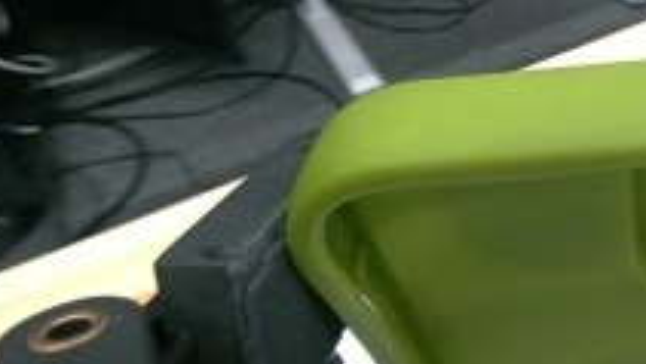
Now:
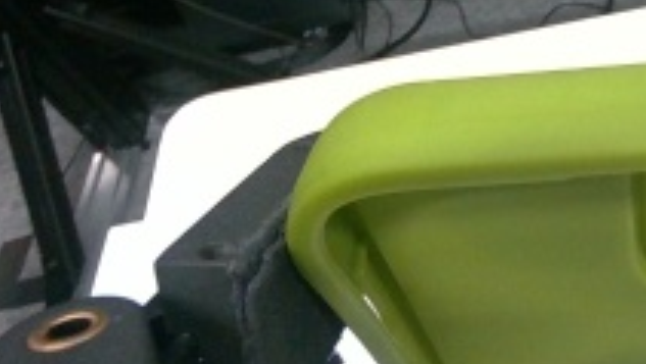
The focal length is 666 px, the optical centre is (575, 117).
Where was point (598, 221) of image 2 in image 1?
moved
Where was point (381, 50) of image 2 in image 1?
[89, 226]
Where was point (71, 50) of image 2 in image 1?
out of view
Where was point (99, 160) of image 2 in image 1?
out of view
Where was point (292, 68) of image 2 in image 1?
out of view
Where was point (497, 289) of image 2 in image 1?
moved
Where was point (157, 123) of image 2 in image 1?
out of view
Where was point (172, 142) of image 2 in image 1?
out of view
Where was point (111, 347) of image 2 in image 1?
on the gripper
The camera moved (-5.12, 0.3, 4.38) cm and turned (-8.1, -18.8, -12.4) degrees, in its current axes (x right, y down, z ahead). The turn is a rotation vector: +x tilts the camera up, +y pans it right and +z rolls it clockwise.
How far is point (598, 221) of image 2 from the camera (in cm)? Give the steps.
Match in image 1: it moved, so can't triangulate
Depth ≈ 7.4 cm
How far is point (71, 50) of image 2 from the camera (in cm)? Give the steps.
Match in image 1: out of view, so can't triangulate
Depth ≈ 101.3 cm
